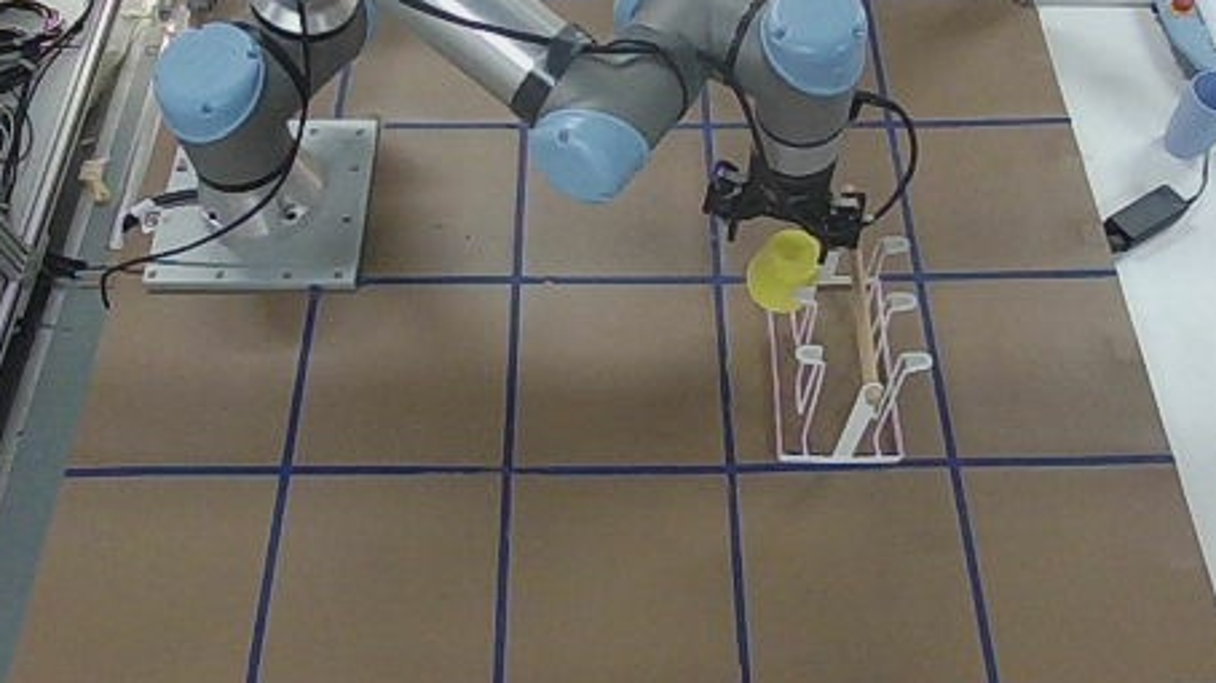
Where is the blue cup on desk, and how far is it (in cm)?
(1209, 105), 129.4 cm
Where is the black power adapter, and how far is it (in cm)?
(1155, 207), 129.6 cm
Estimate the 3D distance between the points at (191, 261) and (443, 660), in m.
0.57
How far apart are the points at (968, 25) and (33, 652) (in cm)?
136.6
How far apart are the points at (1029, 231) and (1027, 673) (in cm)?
53.1
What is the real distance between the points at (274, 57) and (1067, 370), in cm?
94.1
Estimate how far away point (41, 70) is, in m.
2.22
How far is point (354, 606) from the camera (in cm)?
99.4
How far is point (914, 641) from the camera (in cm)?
97.2
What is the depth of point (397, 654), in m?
0.97
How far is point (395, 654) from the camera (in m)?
0.97
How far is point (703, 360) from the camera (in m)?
1.12
